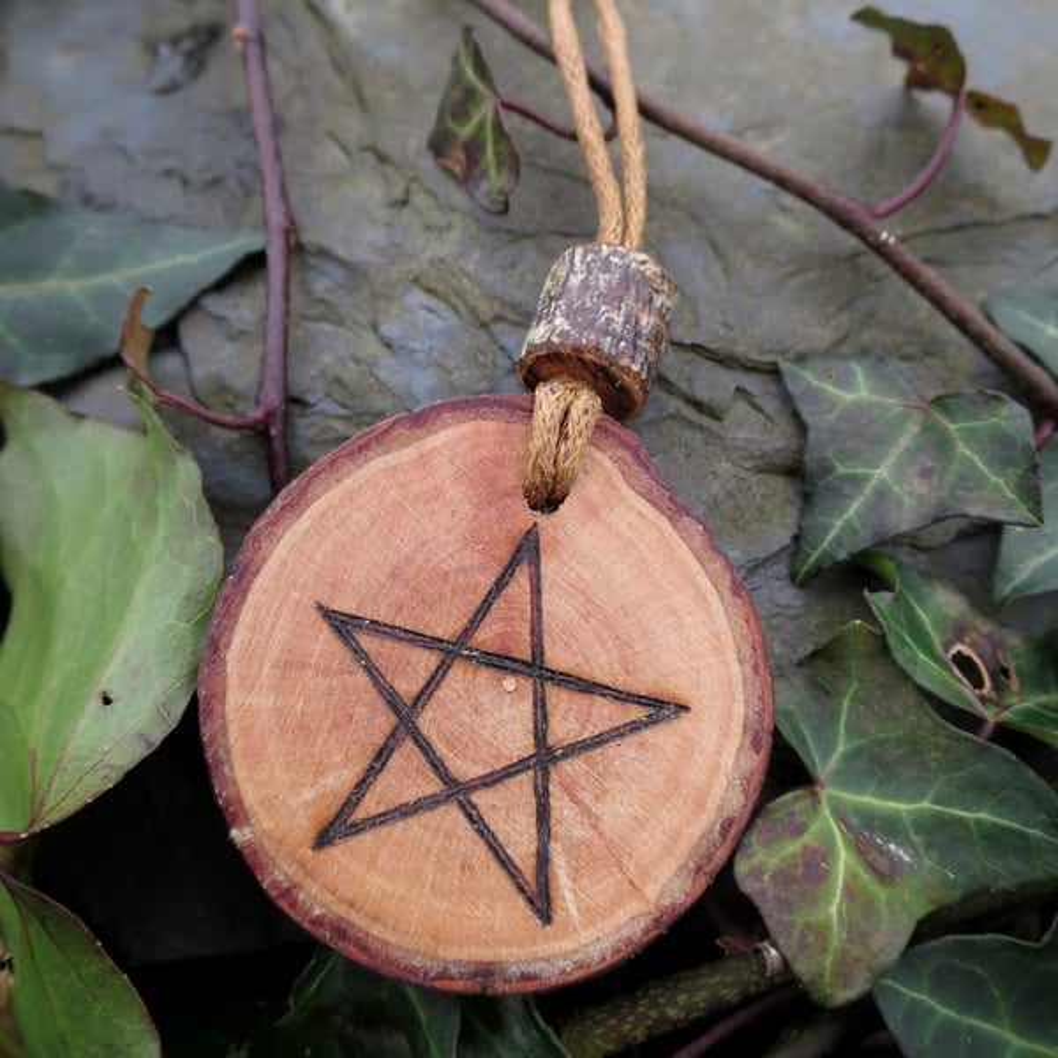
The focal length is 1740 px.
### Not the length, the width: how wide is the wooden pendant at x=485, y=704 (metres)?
0.042 m

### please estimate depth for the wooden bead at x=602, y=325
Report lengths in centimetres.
13.1 cm

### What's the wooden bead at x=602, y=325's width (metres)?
0.010 m

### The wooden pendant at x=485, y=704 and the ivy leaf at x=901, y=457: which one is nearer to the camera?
The wooden pendant

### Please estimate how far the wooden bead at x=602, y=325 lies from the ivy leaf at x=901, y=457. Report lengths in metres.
0.032 m

